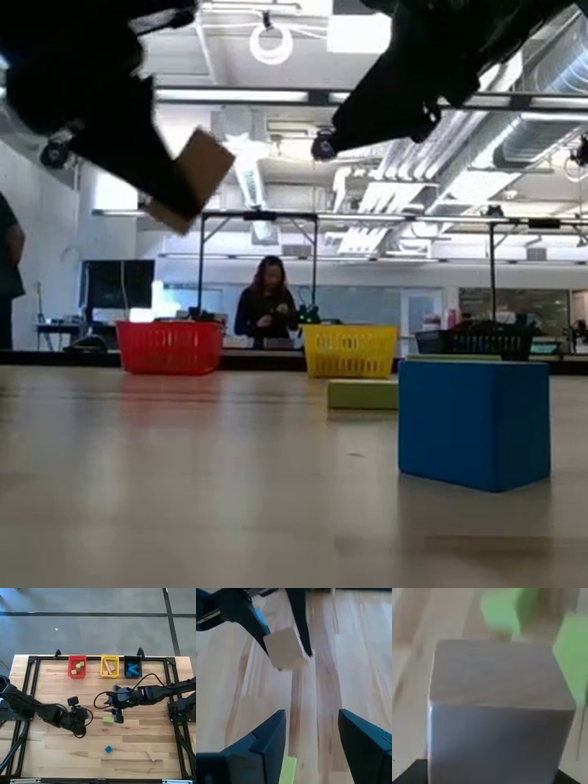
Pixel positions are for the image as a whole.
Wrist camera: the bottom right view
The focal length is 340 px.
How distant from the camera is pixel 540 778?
7.8cm

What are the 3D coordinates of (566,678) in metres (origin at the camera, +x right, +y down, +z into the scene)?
(0.050, -0.005, 0.234)

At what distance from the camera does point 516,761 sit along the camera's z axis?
0.244 feet

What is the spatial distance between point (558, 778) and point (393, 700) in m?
0.208

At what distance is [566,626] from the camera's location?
0.253 m

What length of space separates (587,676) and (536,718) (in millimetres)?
171

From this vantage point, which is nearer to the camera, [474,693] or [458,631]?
[474,693]

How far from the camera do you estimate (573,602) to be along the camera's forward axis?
0.915 feet

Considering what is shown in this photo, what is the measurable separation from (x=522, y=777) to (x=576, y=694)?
15.9cm

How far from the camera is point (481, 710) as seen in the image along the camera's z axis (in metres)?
0.067

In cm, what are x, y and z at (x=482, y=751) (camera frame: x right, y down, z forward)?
(-0.2, 1.4, 7.3)

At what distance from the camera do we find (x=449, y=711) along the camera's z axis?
0.067 metres

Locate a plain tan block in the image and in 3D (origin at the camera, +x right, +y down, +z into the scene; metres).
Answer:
(496, 762), at (0.001, 0.017, 0.074)

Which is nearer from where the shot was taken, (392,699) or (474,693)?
(474,693)

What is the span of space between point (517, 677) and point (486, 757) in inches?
0.75

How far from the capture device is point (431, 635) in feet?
0.979

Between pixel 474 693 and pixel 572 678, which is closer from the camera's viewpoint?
pixel 474 693

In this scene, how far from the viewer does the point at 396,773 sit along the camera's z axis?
24.3cm
